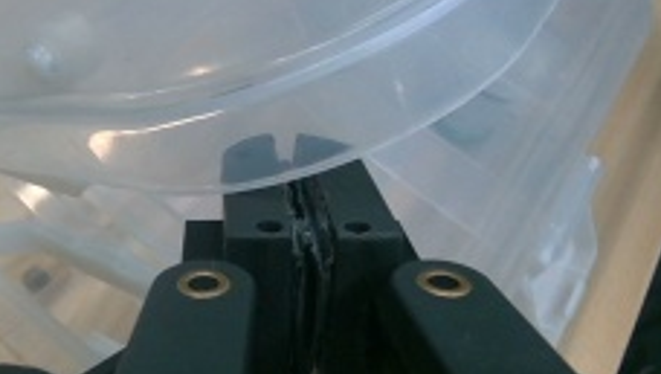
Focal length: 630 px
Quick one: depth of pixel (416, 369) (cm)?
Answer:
7.3
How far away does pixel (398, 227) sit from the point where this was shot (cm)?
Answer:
9.1
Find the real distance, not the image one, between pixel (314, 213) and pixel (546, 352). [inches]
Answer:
1.6
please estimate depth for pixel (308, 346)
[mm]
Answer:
93
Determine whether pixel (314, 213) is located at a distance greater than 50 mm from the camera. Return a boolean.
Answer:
true
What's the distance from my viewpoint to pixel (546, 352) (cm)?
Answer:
6.9
